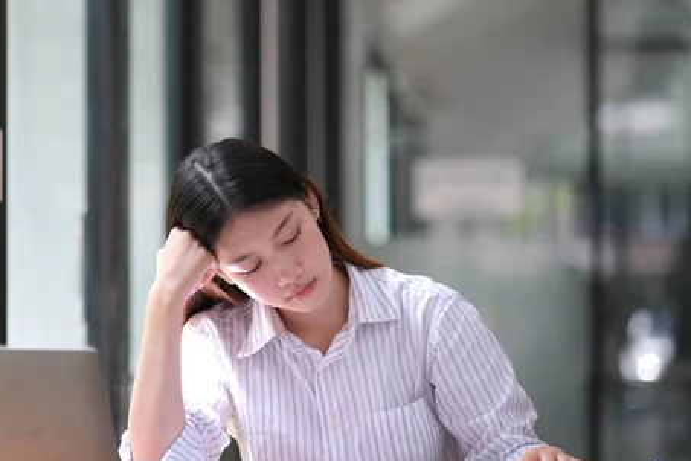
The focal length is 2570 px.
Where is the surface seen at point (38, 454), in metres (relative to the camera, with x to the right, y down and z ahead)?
(-0.37, 0.27, 3.13)

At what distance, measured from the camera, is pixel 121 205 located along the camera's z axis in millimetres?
6342

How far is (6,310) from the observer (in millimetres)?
5072

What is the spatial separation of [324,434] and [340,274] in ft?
1.18

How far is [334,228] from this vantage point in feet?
13.9

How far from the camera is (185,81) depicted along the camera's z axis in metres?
7.30

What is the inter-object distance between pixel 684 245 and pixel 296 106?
1691mm

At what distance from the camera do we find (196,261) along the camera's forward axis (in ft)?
12.8

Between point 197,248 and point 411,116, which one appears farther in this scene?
point 411,116

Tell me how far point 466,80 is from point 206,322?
6492mm

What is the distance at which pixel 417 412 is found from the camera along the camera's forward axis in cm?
407

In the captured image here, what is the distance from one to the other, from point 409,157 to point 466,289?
60cm

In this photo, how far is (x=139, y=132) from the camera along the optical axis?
6751mm

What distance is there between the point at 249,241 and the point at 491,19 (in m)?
6.95

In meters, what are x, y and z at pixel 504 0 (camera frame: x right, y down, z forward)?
(0.66, -0.95, 10.72)

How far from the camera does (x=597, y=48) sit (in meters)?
10.7

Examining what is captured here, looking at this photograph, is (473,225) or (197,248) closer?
(197,248)

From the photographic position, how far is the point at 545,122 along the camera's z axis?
10.7 meters

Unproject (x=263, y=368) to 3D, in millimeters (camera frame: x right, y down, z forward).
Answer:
(-133, 222, 4137)

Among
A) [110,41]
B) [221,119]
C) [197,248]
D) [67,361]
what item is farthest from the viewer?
[221,119]

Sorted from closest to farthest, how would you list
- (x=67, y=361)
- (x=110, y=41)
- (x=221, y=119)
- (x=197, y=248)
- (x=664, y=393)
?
(x=67, y=361)
(x=197, y=248)
(x=110, y=41)
(x=221, y=119)
(x=664, y=393)

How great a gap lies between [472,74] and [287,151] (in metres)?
1.12

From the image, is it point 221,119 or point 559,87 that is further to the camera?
point 559,87
